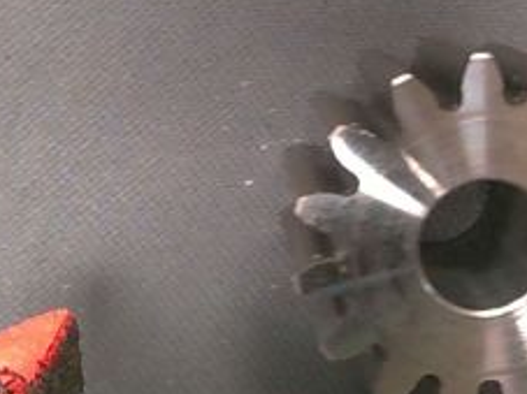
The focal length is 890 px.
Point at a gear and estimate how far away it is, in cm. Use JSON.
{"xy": [481, 237], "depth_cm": 10.7}
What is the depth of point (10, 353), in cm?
8.0
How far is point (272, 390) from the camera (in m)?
0.118
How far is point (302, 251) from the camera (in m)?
0.094
